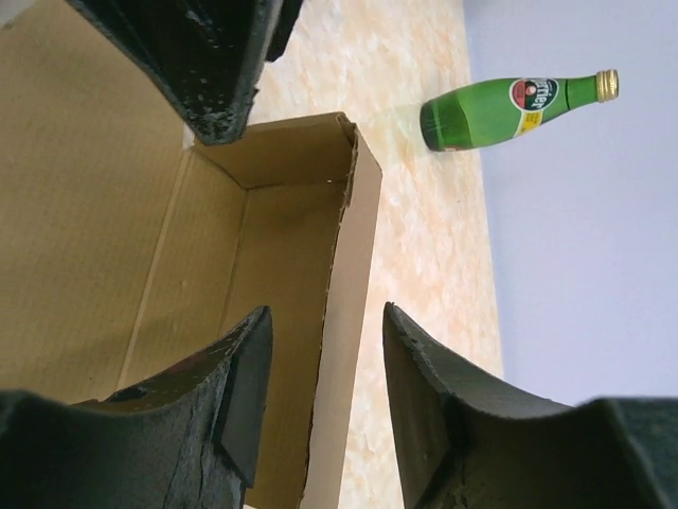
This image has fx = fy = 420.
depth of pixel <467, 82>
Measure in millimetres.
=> 608 mm
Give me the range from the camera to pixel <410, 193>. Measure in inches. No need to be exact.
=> 17 in
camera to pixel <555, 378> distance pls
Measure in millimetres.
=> 649 mm
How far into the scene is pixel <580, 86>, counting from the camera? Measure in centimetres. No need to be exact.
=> 39 cm
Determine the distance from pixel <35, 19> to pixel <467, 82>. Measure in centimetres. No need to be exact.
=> 56 cm
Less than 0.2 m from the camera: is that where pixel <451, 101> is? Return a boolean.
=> false
